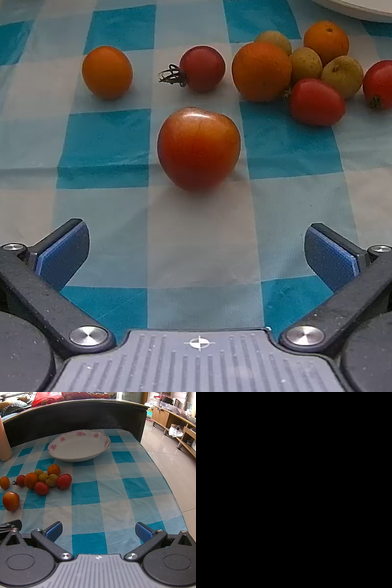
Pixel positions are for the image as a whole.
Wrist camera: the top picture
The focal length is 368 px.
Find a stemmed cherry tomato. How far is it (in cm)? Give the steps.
Pixel: (201, 68)
Edges: (188, 87), (200, 46)
Span in the image = √((200 − 188)² + (87 − 46)²) = 43 px
Actual span ≈ 2.7 cm
Distance = focal length × actual span ÷ span in the image = 368 × 2.7 ÷ 43 = 23.1 cm
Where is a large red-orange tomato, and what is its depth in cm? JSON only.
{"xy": [199, 148], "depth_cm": 17.5}
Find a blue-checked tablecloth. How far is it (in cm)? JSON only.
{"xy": [112, 155], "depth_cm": 21.4}
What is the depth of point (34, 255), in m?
0.098
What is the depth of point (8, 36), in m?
0.287
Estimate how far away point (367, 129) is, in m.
0.213
